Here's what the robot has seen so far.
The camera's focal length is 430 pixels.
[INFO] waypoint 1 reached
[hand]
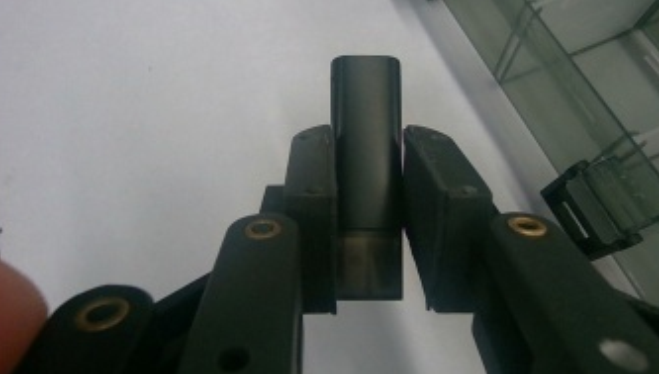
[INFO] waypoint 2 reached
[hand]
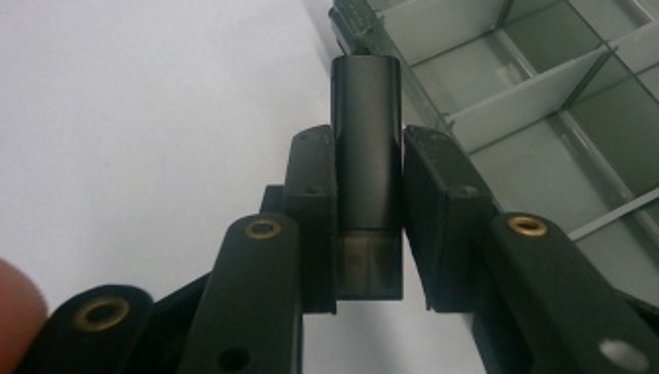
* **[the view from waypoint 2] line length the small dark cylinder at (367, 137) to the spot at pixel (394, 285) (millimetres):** 36
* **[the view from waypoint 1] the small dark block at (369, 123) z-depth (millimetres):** 107
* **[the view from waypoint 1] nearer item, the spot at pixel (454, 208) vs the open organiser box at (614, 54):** spot at pixel (454, 208)
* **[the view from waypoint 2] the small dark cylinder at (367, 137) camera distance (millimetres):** 105
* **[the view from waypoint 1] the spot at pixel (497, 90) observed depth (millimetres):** 163
